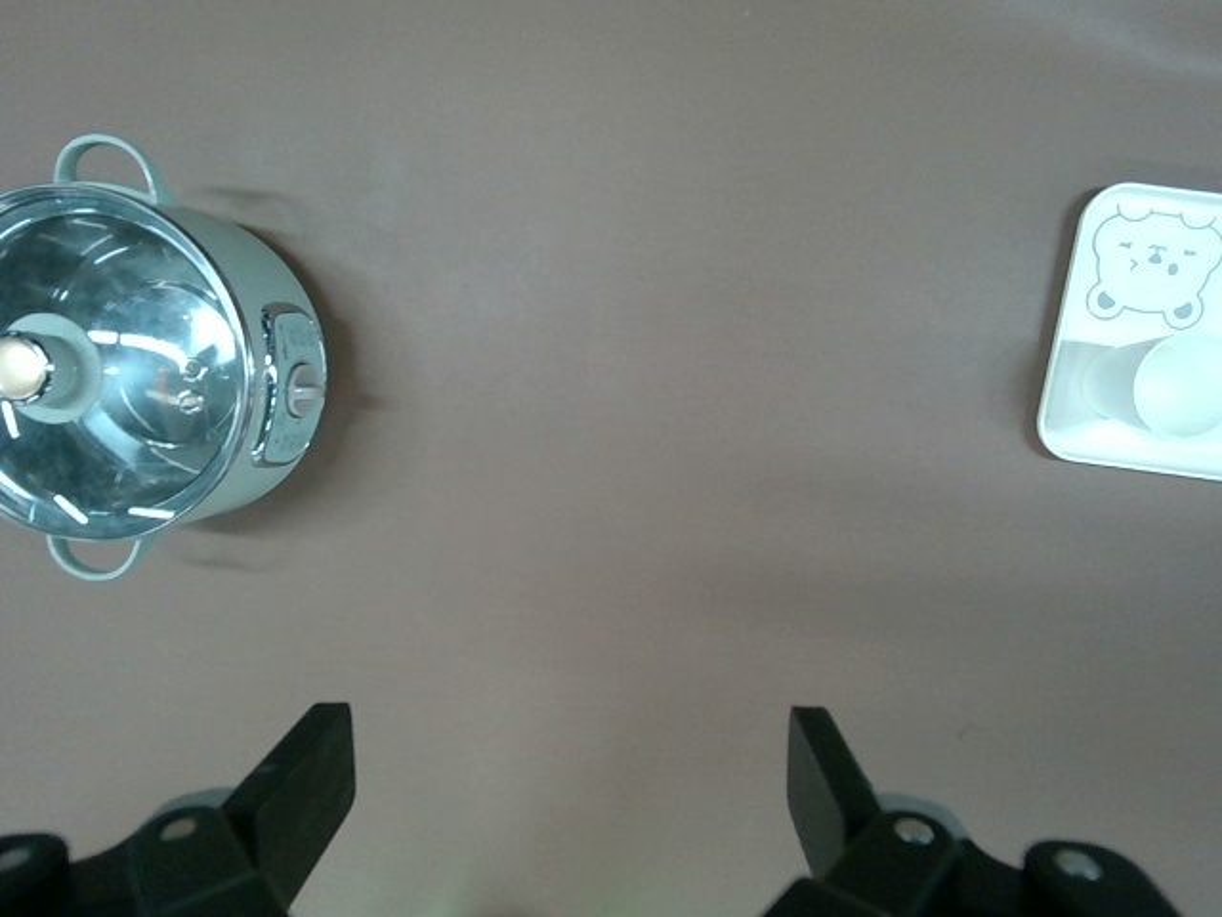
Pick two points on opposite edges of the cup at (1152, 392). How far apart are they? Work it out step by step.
Physical size: about 6.5 cm
Edge pixels: (1152, 341), (1152, 432)
Size in pixels = 432 - 341 = 91 px
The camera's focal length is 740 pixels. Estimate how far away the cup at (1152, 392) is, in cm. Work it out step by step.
Distance = focal length * physical size / size in pixels = 740 * 6.5 / 91 = 52.9 cm
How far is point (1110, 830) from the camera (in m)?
0.662
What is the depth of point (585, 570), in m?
0.648
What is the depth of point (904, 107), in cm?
58.4
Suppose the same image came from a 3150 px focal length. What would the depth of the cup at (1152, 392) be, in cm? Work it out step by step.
Distance = focal length * physical size / size in pixels = 3150 * 6.5 / 91 = 225.0 cm
